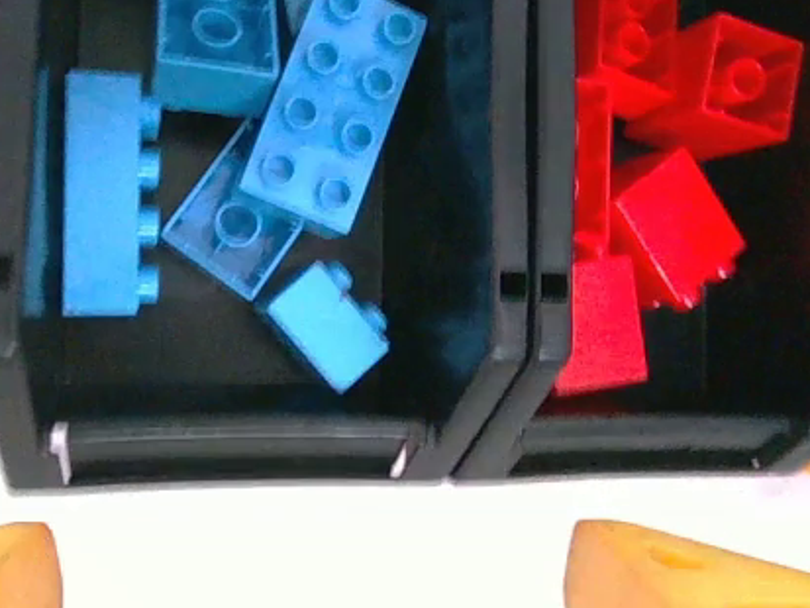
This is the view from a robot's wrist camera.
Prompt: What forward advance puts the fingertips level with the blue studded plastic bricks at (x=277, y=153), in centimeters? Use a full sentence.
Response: The forward distance from the fingertips along the gripper's axis to the blue studded plastic bricks at (x=277, y=153) is 12.2 centimeters.

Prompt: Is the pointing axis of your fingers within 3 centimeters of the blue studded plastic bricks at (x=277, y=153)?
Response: yes

